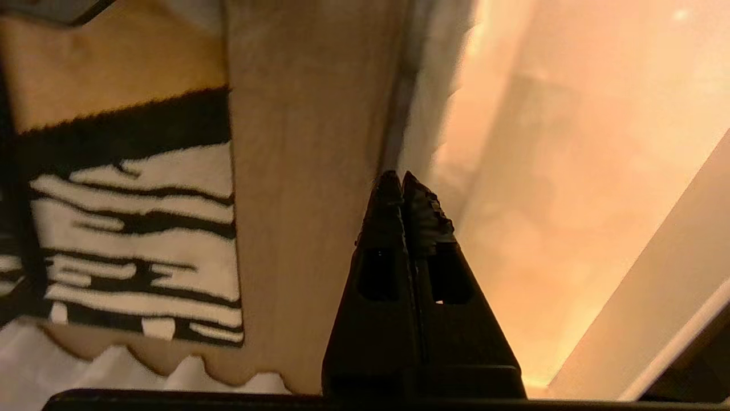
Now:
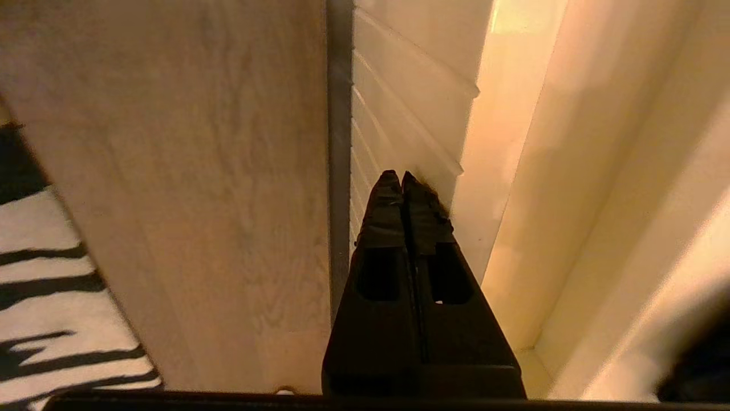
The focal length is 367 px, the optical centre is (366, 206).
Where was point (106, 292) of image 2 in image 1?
[233, 242]
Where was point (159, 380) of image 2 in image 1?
[242, 335]
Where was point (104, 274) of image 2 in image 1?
[237, 226]
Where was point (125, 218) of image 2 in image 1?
[272, 183]
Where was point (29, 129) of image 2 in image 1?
[235, 94]
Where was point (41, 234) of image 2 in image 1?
[208, 178]
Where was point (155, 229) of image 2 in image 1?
[292, 199]
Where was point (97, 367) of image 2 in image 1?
[201, 305]
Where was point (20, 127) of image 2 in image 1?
[230, 91]
